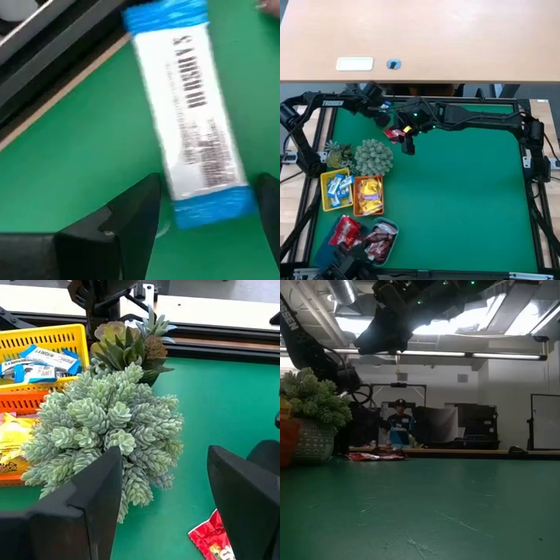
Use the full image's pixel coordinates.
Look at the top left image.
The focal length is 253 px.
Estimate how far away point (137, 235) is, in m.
0.073
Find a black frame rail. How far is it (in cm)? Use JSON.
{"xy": [22, 74], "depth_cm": 10.2}
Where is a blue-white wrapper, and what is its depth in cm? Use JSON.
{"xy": [188, 117], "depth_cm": 10.3}
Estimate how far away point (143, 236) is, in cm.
7.9
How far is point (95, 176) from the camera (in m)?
0.112
